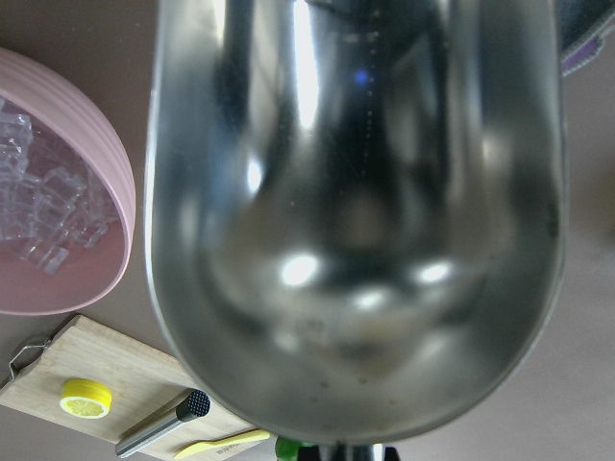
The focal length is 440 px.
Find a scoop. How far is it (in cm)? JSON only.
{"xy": [356, 206], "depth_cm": 13.5}
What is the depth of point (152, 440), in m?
0.599
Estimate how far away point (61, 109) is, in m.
0.243
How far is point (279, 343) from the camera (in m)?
0.107
